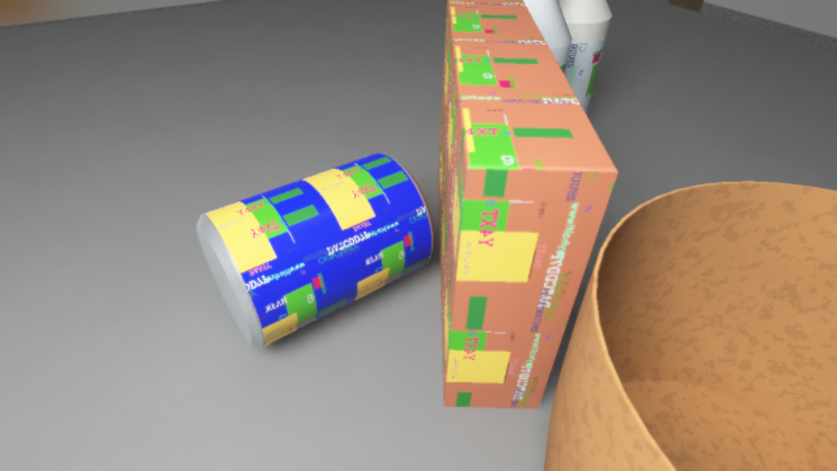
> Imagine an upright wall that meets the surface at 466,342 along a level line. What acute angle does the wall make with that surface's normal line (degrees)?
90°
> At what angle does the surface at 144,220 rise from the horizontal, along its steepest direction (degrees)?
0°
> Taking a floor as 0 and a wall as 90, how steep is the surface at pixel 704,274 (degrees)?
88°
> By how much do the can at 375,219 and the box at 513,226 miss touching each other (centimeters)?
0.5 centimeters
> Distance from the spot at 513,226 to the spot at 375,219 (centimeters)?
10.1 centimeters
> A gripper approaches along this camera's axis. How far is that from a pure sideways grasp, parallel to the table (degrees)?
40°
